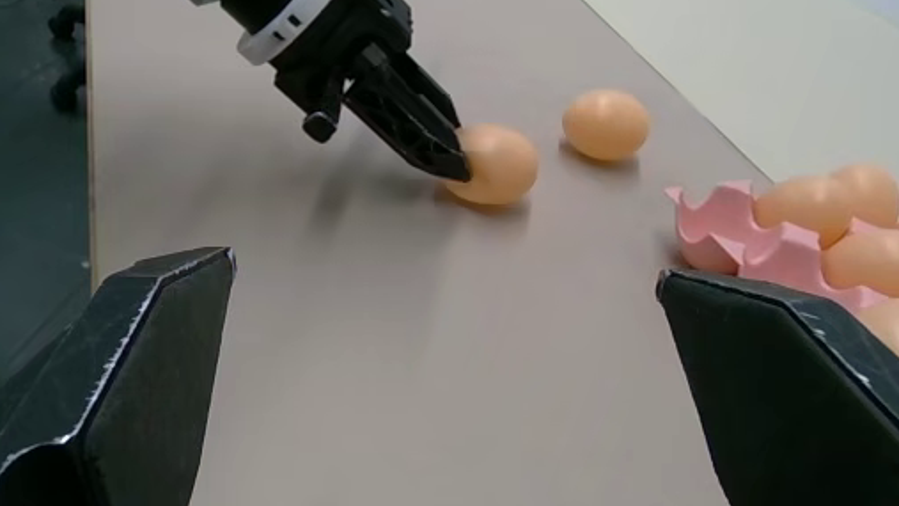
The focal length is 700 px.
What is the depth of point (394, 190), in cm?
35.1
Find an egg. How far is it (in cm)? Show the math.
Position in the image: (605, 121)
Opposite edges: (562, 125), (649, 125)
Apparent size = 649 - 562 = 87 px
Physical size ≈ 4.8 cm
Depth = focal length · physical size / apparent size = 700 · 4.8 / 87 = 38.6 cm
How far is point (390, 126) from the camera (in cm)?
31.1
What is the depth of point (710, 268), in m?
0.34
